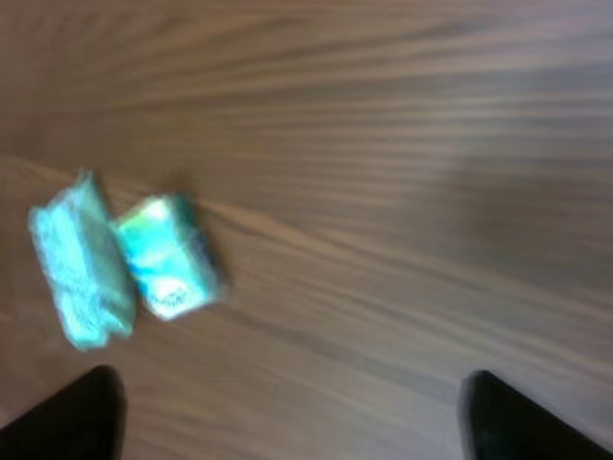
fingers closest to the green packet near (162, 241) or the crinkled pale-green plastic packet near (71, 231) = green packet
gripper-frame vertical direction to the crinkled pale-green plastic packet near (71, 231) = down
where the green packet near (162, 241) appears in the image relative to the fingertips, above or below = above
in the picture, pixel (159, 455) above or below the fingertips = below
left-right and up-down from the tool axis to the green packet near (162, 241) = left by 9.3 cm, then down by 7.8 cm
